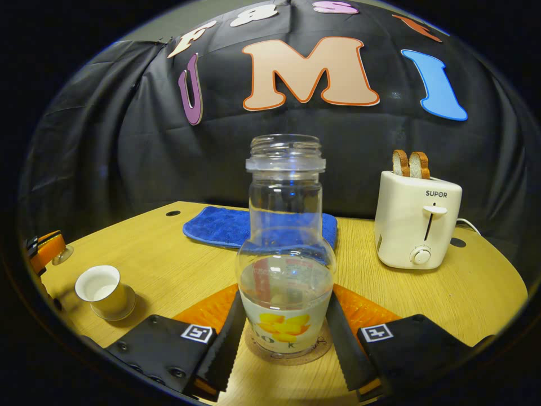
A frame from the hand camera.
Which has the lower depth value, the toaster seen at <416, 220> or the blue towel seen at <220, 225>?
The toaster
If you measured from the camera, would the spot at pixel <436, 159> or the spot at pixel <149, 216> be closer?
The spot at pixel <436, 159>
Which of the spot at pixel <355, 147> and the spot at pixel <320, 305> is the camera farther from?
The spot at pixel <355, 147>
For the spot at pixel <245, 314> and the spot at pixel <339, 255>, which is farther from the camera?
The spot at pixel <339, 255>
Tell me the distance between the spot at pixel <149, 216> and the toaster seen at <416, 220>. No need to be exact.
722 millimetres
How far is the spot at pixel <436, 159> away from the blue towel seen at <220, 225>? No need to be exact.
570 millimetres
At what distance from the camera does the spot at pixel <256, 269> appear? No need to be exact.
92 millimetres
